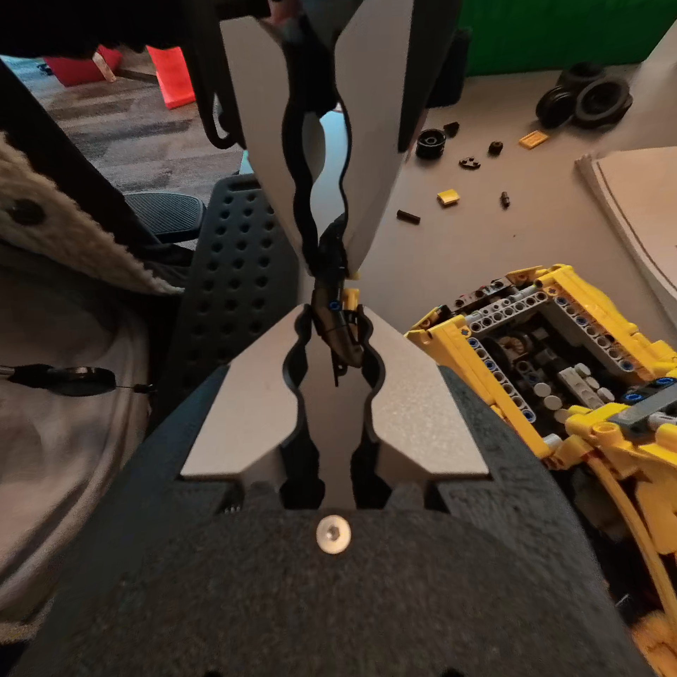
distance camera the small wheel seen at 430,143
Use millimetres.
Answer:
307 millimetres, roughly.
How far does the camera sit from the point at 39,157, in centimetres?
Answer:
Around 19.2 centimetres.
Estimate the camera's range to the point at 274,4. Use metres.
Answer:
Somewhere near 0.109 metres.
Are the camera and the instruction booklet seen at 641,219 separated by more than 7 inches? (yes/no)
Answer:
Yes.
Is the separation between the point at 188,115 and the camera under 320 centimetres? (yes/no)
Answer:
Yes.
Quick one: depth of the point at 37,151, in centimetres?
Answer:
The depth is 19.2 centimetres.
